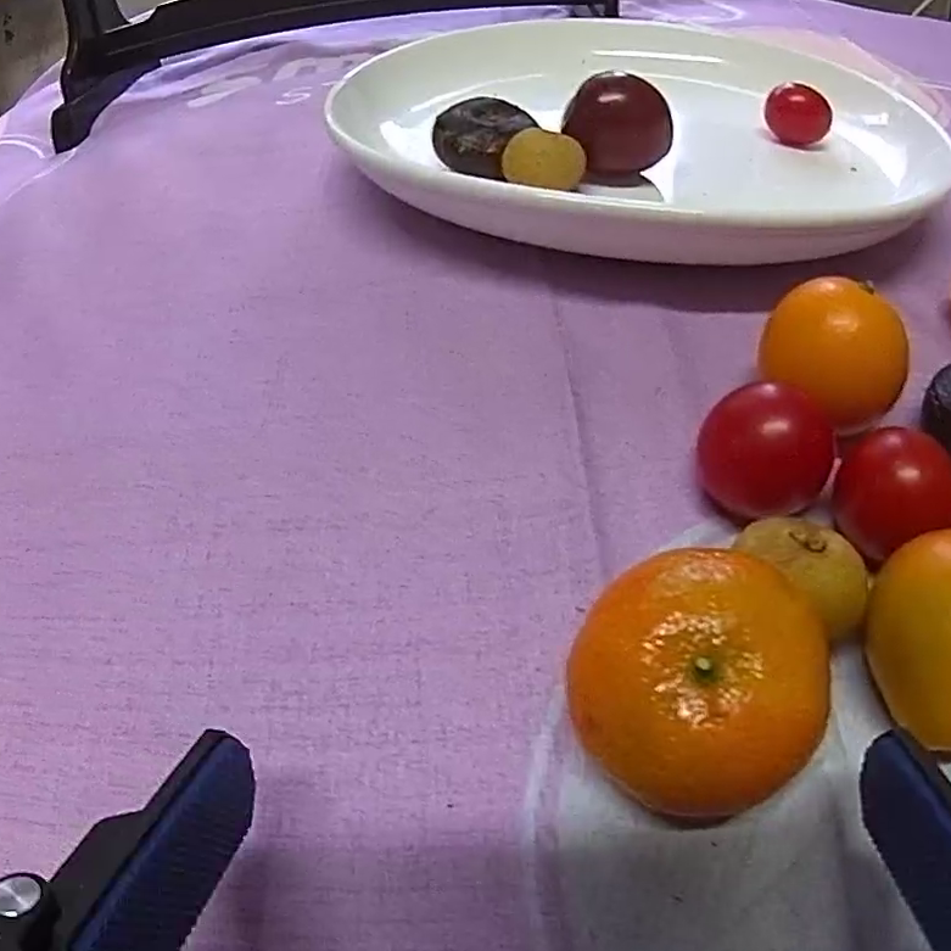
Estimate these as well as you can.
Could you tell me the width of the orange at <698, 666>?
roughly 1.6 inches
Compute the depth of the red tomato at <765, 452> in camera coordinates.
roughly 5.8 inches
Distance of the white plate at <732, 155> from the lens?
roughly 10.9 inches
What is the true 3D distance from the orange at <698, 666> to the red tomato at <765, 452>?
roughly 2.4 inches
